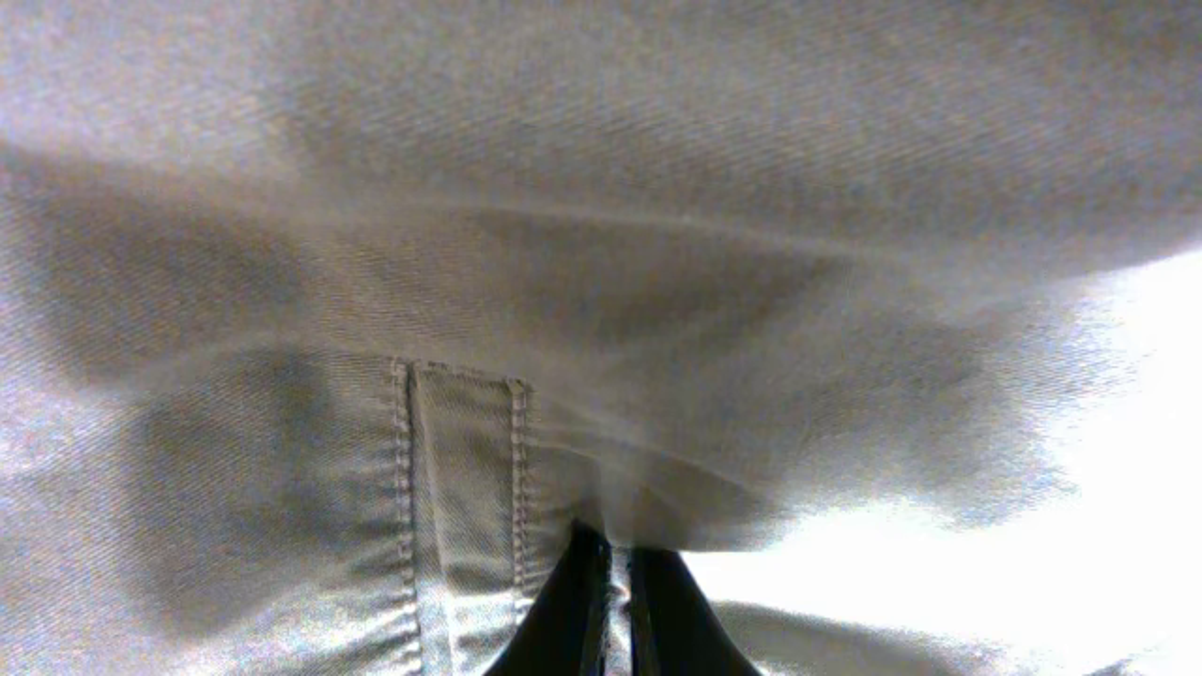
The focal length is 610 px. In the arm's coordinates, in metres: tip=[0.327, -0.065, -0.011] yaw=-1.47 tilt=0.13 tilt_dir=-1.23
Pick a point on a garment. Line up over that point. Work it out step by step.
Garment: at (707, 275)
Going straight down, the gripper lands at: (599, 555)
Offset right in the image ≈ 0.012 m
Offset up in the image ≈ 0.047 m
Image right, in the arm's axes = (cos(yaw), sin(yaw)) = (cos(-1.47), sin(-1.47)) = (0.101, -0.995)
Image up, in the arm's axes = (-sin(yaw), cos(yaw)) = (0.995, 0.101)
Move = offset right · image right + offset up · image up = 0.012 · (0.101, -0.995) + 0.047 · (0.995, 0.101) = (0.048, -0.007) m
New position = tip + move = (0.327, -0.065) + (0.048, -0.007) = (0.375, -0.072) m
Length of the move = √(0.048² + (-0.007)²) = 0.049 m
Lined up already (within 0.02 m)? 0.049 ≥ 0.02, so no
